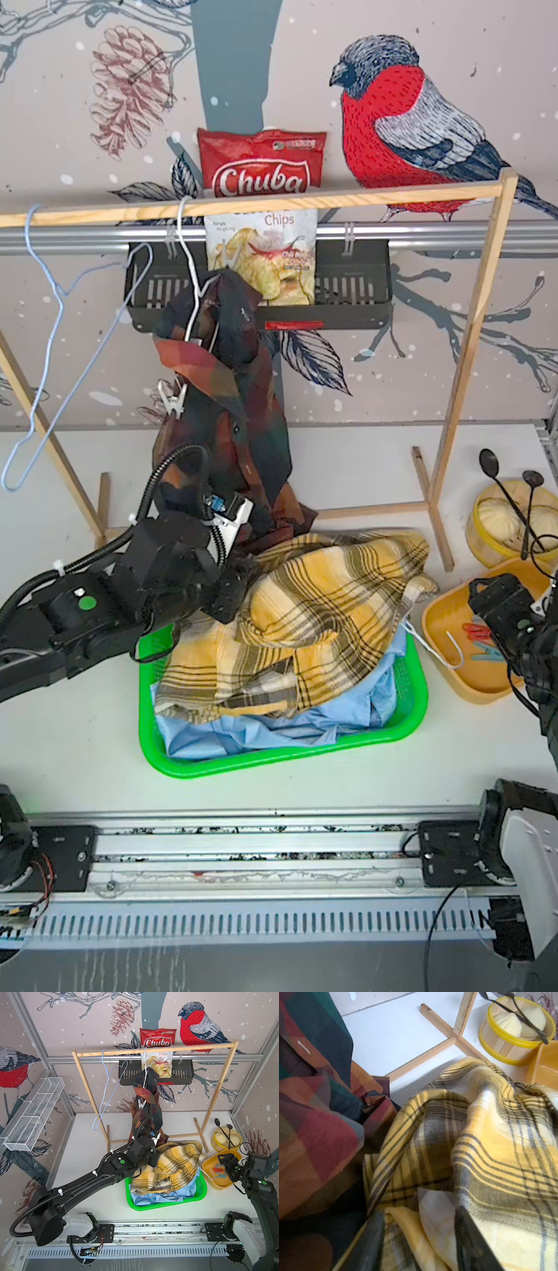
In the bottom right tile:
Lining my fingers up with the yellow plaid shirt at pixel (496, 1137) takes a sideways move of 0.08 m to the right.
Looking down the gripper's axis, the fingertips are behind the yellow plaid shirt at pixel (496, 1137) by 0.09 m.
